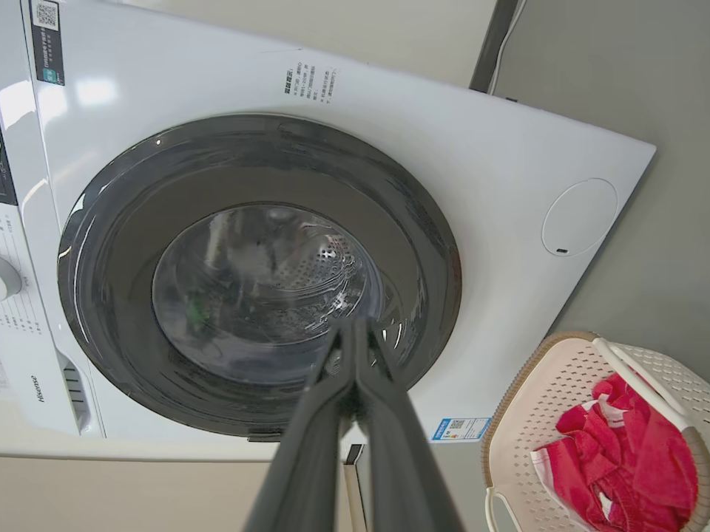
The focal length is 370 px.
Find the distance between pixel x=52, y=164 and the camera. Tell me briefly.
Along the camera's viewing axis, pixel x=52, y=164 is 37.5 cm out.

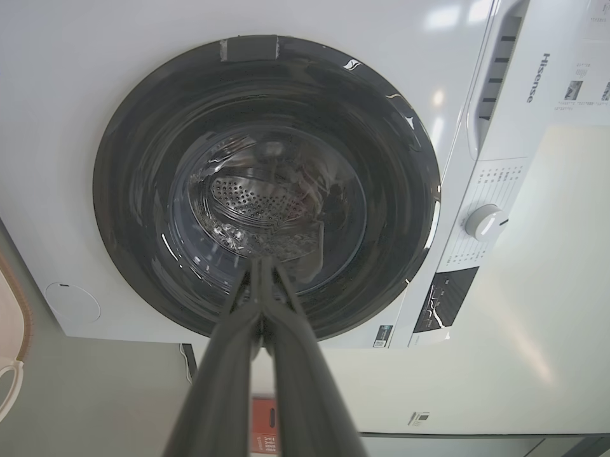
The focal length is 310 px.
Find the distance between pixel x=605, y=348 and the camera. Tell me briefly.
Along the camera's viewing axis, pixel x=605, y=348 is 137.6 cm out.

